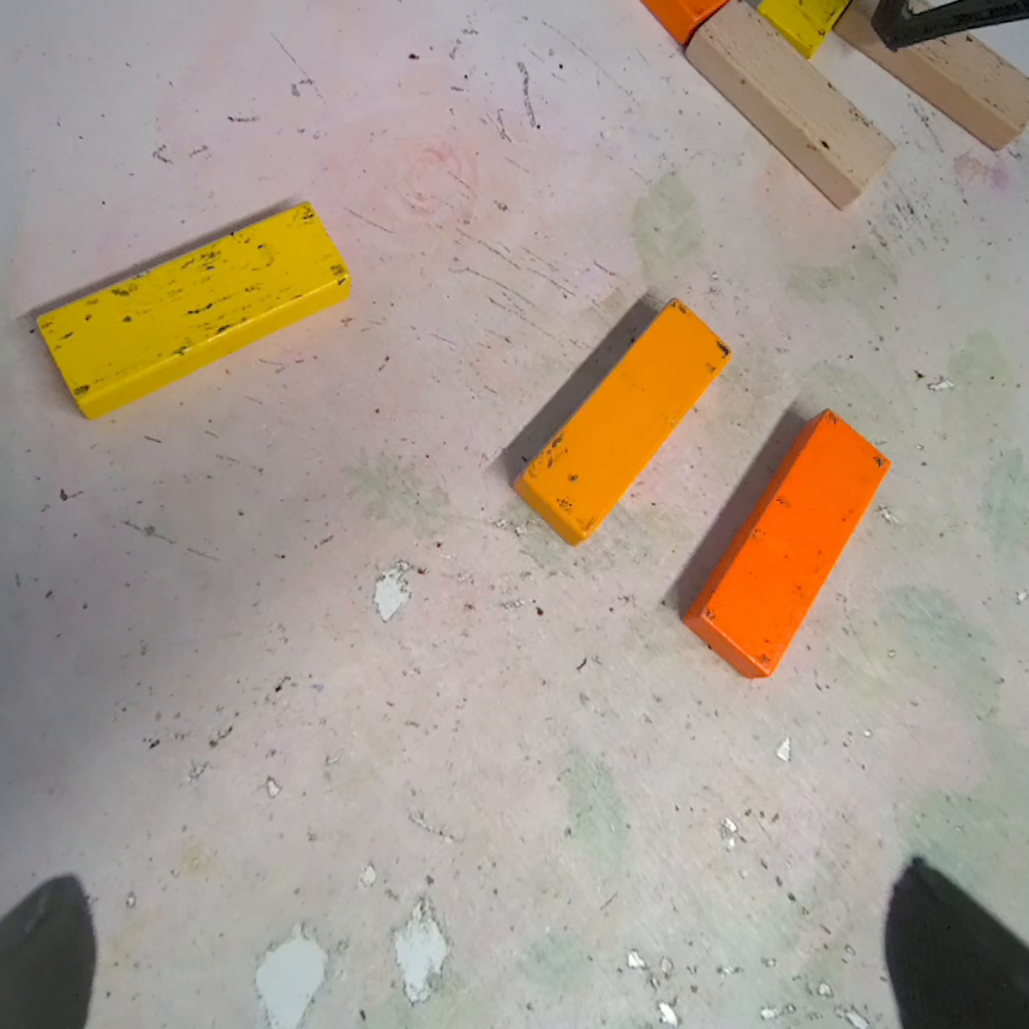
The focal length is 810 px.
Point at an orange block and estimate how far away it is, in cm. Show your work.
Pixel: (751, 608)
Edges: (722, 654), (860, 436)
Span in pixels = √((860 − 722)² + (654 − 436)²) = 258 px
Real span ≈ 8.8 cm
Depth = focal length × real span ÷ span in pixels = 810 × 8.8 ÷ 258 = 27.6 cm
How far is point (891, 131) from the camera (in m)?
0.342
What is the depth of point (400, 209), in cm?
28.3
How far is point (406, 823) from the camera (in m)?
0.232
